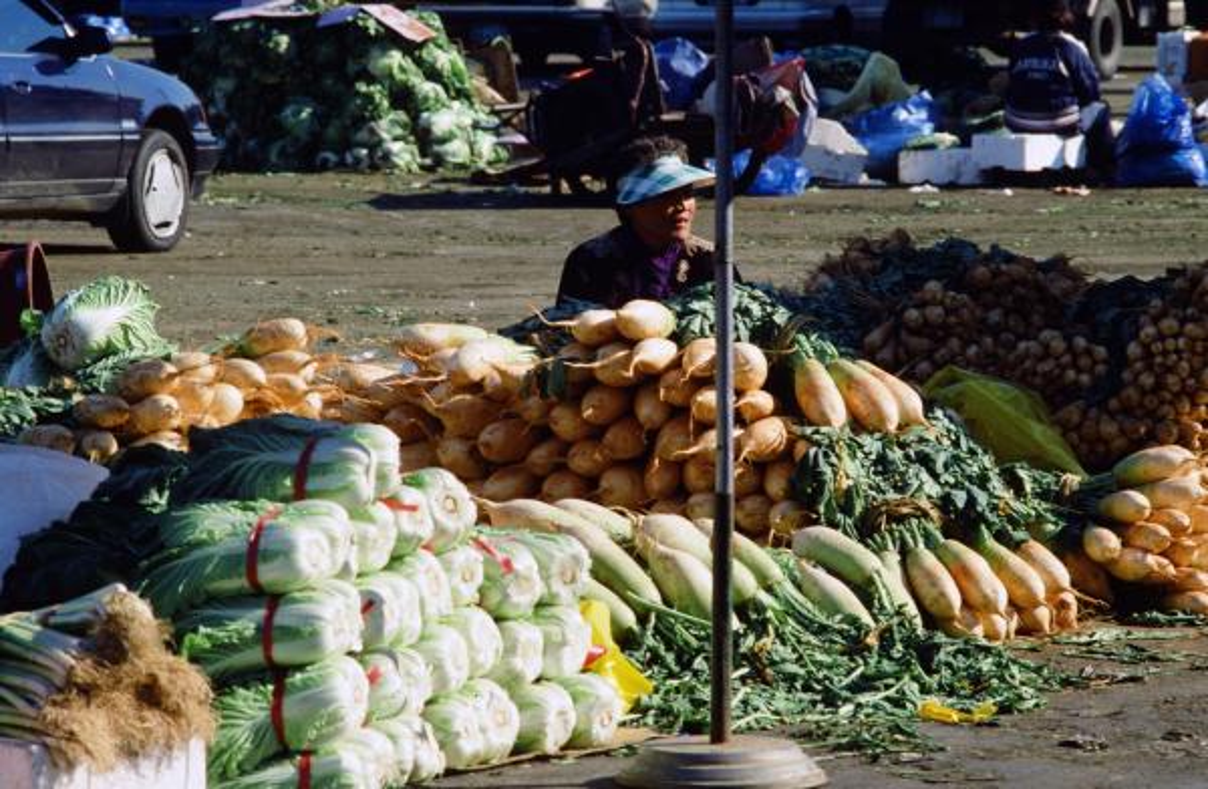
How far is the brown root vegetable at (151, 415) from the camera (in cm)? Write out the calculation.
Edge pixels: (129, 415), (180, 415)
Physical span ≈ 15.9 cm
Apparent span = 180 - 129 = 51 px
Focal length ≈ 3770 px
Depth = focal length × physical span / apparent span = 3770 × 15.9 / 51 = 1175.4 cm
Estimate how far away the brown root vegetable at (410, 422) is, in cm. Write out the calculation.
Edge pixels: (386, 409), (436, 440)
Physical span ≈ 18.7 cm
Apparent span = √((436 - 386)² + (440 - 409)²) = 59 px
Depth = focal length × physical span / apparent span = 3770 × 18.7 / 59 = 1194.9 cm
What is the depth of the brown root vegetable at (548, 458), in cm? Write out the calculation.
Edge pixels: (526, 468), (567, 445)
Physical span ≈ 14.6 cm
Apparent span = √((567 - 526)² + (468 - 445)²) = 47 px
Depth = focal length × physical span / apparent span = 3770 × 14.6 / 47 = 1171.1 cm
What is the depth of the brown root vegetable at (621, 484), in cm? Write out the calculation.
Edge pixels: (595, 491), (645, 491)
Physical span ≈ 15.1 cm
Apparent span = 645 - 595 = 50 px
Depth = focal length × physical span / apparent span = 3770 × 15.1 / 50 = 1138.5 cm
